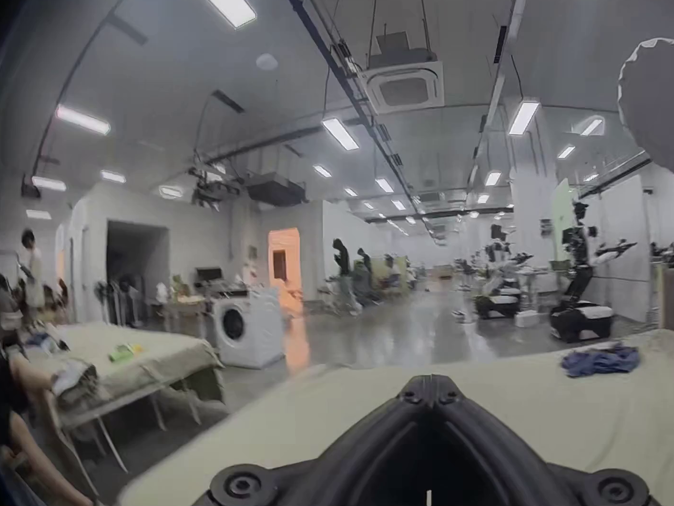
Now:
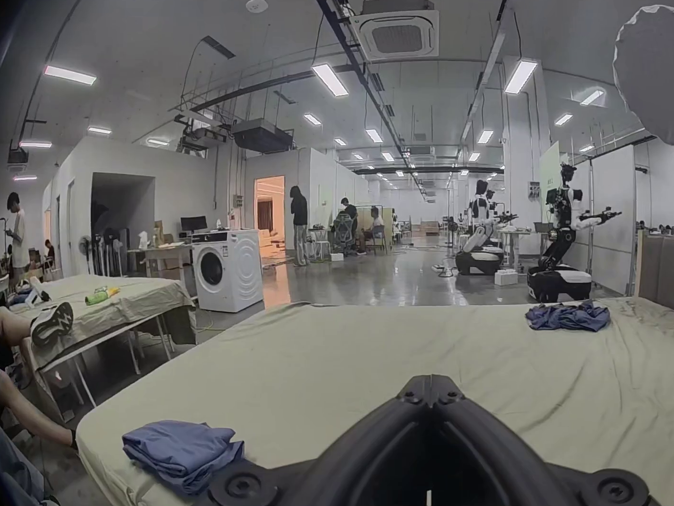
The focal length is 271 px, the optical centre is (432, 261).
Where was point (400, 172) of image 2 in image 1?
[410, 219]
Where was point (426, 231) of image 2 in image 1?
[440, 275]
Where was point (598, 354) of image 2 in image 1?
[634, 394]
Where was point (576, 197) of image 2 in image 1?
[591, 234]
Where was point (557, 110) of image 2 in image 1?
[559, 144]
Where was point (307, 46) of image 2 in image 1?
[315, 102]
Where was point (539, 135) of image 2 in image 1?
[545, 172]
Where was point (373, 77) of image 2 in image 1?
[380, 128]
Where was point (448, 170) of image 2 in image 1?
[458, 213]
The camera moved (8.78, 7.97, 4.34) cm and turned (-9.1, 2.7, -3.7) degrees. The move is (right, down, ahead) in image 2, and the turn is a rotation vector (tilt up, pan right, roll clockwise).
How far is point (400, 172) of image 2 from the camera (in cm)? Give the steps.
Same point in image 1: (410, 219)
Lens distortion: small
Without the rotation = (410, 219) rotated by (9.1, -2.7, 3.7) degrees = (400, 171)
Parallax in y = 171 - 172 = -1 px, too small to triangulate
Depth ~ 775.4 cm
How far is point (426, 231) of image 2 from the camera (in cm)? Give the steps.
Same point in image 1: (440, 275)
Lens distortion: small
Without the rotation = (440, 275) rotated by (9.1, -2.7, 3.7) degrees = (428, 232)
Parallax in x = 428 - 426 = 2 px, too small to triangulate
Depth ~ 773.0 cm
